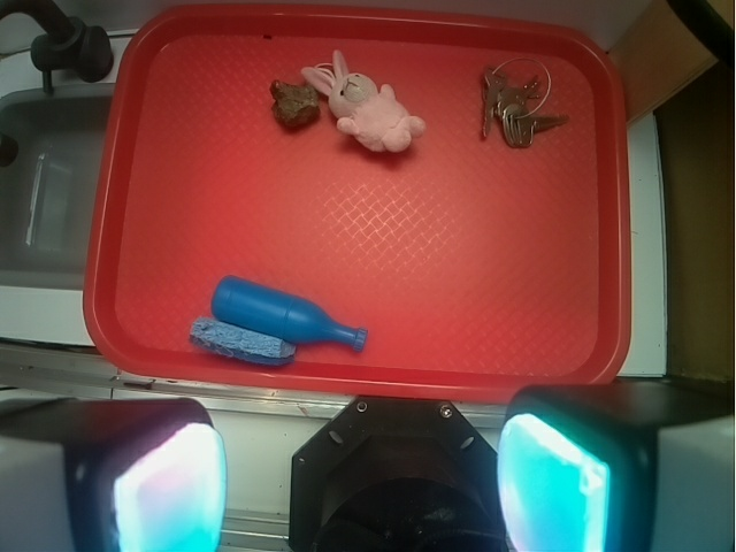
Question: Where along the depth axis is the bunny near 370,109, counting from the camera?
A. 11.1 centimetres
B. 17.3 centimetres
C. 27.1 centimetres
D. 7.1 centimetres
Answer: C. 27.1 centimetres

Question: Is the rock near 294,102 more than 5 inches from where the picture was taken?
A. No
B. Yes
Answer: B. Yes

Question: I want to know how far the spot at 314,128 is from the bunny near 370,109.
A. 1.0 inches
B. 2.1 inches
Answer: B. 2.1 inches

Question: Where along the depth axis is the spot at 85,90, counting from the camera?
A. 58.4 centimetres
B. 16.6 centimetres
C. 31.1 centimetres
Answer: C. 31.1 centimetres

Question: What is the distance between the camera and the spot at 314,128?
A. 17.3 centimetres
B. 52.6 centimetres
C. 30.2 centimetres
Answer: C. 30.2 centimetres

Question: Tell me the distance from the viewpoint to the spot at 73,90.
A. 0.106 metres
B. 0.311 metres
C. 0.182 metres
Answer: B. 0.311 metres

